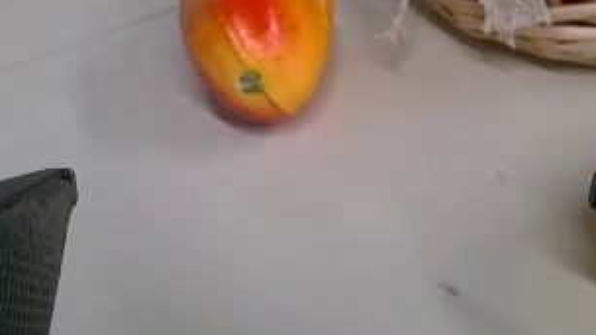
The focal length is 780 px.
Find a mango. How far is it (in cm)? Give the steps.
Location: (257, 2)
Endpoints: (181, 19), (332, 19)
Apparent span = 332 - 181 = 151 px
Real span ≈ 5.1 cm
Depth = focal length * real span / apparent span = 780 * 5.1 / 151 = 26.3 cm
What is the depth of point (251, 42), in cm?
24.3
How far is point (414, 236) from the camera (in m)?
0.21
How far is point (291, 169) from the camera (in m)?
0.25
